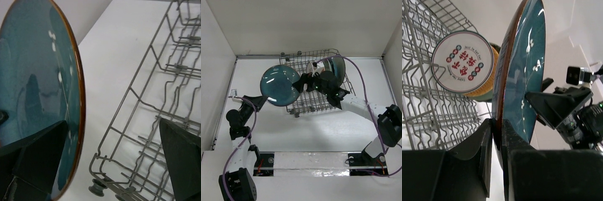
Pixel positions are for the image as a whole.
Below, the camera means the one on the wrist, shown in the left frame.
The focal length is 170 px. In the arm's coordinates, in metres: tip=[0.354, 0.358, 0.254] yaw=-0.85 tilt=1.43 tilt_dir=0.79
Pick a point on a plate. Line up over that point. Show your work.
Plate: pixel (34, 84)
Spot straight below the gripper: (167, 164)
Error right in the image ≈ -0.082 m
Error up in the image ≈ 0.051 m
Image right, in the arm's axes = (cos(yaw), sin(yaw)) = (cos(-0.85), sin(-0.85)) = (0.660, -0.751)
Image up, in the arm's axes = (-sin(yaw), cos(yaw)) = (0.751, 0.660)
Move = error right × image right + error up × image up = -0.082 × (0.660, -0.751) + 0.051 × (0.751, 0.660) = (-0.016, 0.095) m
Target = tip + move = (0.354, 0.358) + (-0.016, 0.095) = (0.338, 0.453) m
Length of the move = √((-0.016)² + 0.095²) = 0.096 m
Lined up already (within 0.02 m)? 0.096 ≥ 0.02, so no
